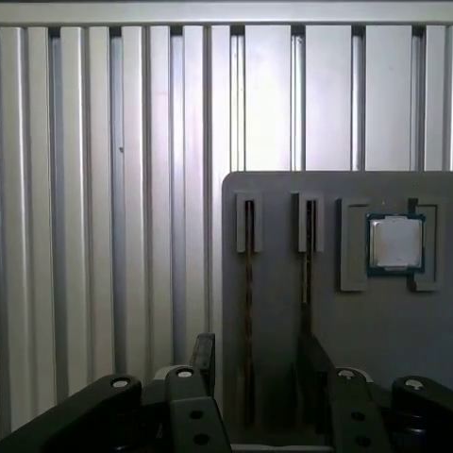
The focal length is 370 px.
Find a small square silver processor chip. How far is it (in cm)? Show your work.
Pixel: (394, 235)
Opposite edges: (396, 215), (396, 270)
Span in pixels = 270 - 215 = 55 px
True span: about 3.3 cm
Depth = focal length * true span / span in pixels = 370 * 3.3 / 55 = 22.2 cm
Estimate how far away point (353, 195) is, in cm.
23.5
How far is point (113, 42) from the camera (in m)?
0.243
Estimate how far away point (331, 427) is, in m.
0.083
